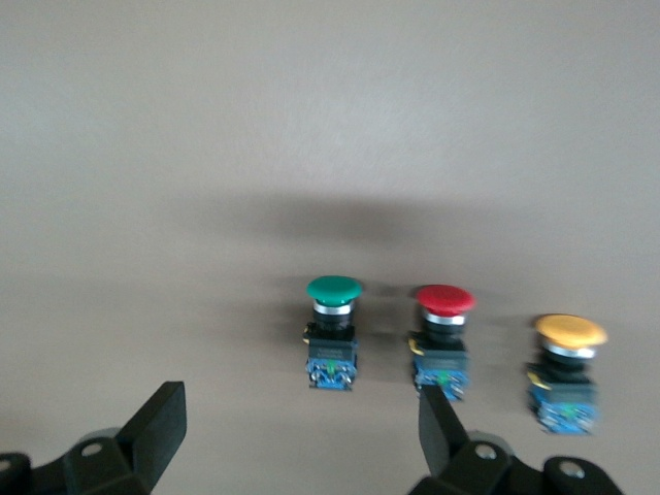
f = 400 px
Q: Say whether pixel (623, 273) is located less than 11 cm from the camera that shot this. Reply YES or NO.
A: NO
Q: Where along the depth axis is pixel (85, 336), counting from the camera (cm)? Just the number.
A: 33.0
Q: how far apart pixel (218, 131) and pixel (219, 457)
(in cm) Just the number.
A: 27.1
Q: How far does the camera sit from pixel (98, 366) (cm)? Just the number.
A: 33.5
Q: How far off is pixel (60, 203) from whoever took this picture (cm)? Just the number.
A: 30.9
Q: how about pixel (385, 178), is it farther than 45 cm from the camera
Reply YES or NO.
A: NO
